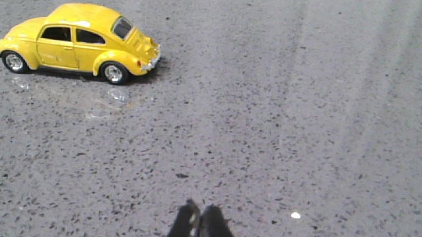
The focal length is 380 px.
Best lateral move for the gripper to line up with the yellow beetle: left.
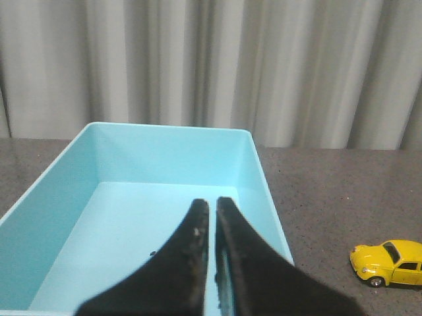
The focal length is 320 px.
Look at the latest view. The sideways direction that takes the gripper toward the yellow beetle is right.
